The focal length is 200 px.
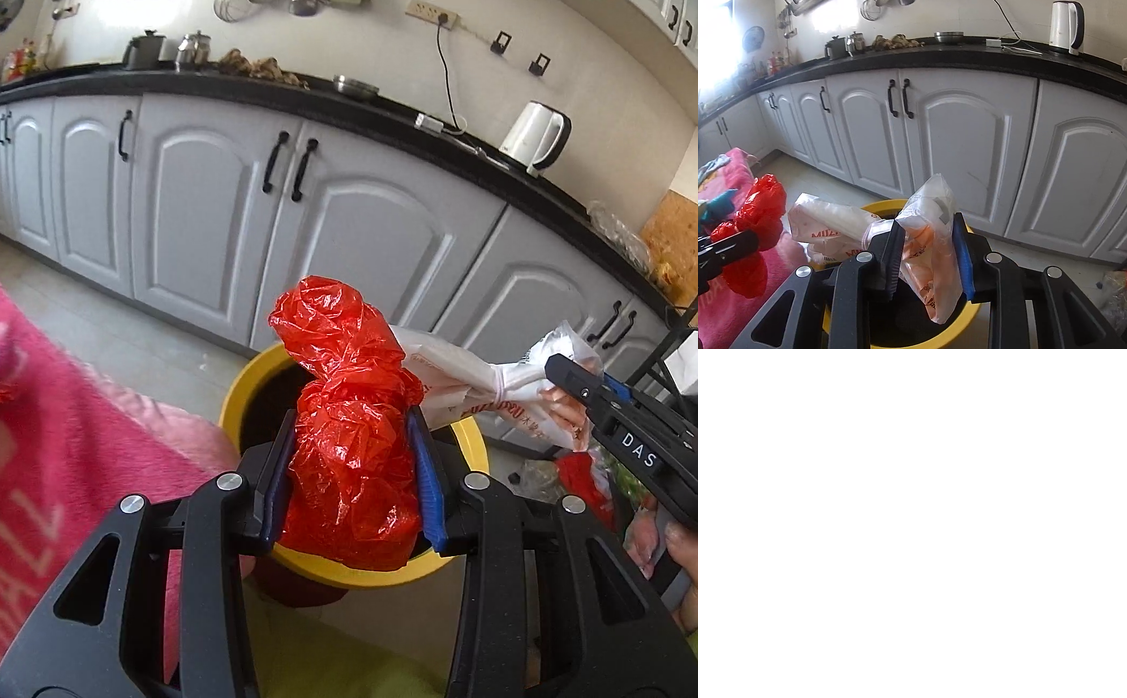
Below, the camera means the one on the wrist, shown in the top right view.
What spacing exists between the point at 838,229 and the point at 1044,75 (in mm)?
470

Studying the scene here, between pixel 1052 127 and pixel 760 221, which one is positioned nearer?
pixel 760 221

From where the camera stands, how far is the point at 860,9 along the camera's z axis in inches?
38.80

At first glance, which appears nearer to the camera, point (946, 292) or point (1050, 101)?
point (946, 292)

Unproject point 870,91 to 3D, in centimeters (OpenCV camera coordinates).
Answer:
(-15.1, -28.6, 65.8)

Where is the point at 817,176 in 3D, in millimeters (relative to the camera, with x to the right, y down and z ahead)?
(-695, 18, 1368)

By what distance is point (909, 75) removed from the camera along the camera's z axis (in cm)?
54.2

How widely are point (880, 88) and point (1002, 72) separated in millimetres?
394

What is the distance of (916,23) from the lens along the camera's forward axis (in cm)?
91.9

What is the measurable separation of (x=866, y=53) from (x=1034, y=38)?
0.86 metres

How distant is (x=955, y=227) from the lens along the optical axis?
0.10m

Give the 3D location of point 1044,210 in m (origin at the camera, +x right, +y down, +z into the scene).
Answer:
(0.422, 0.119, 0.549)

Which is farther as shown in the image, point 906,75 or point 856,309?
point 906,75

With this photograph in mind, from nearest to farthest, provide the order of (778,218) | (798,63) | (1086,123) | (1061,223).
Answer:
(778,218) → (1086,123) → (1061,223) → (798,63)

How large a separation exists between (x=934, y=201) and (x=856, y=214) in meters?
0.07

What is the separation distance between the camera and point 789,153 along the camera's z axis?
60.42 inches

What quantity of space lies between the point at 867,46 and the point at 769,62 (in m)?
1.32

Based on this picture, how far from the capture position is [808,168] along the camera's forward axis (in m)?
1.46

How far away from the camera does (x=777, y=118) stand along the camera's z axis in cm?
129.4

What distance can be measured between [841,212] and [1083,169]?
575 mm

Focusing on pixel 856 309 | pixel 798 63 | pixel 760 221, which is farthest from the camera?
pixel 798 63

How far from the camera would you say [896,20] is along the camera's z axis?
37.75 inches

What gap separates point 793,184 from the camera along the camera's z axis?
134.2 cm
